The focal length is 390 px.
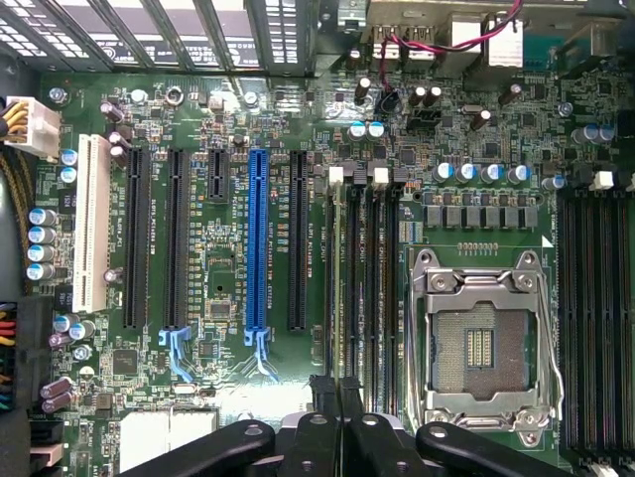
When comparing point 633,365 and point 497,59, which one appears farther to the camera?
point 633,365

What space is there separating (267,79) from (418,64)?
0.260 feet

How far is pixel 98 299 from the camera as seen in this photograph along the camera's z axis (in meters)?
0.191

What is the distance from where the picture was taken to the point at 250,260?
0.644 ft

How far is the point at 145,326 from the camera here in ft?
0.653

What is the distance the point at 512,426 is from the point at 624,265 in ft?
0.344

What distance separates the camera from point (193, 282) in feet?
0.660

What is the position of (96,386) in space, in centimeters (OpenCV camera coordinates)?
(-11.2, 7.3, 19.7)

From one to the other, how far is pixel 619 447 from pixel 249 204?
230mm

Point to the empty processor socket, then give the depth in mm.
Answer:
(480,343), 203 mm

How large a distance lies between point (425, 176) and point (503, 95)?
0.061m

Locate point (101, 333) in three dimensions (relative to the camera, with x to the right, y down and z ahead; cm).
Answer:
(-11.0, 4.6, 19.8)

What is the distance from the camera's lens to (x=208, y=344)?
0.200 meters

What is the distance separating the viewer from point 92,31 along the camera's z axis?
170 millimetres

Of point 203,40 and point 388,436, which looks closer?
point 388,436

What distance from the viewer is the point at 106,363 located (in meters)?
0.197

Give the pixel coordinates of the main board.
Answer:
(238, 129)

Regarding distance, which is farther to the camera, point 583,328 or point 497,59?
point 583,328

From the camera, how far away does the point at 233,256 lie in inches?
7.97
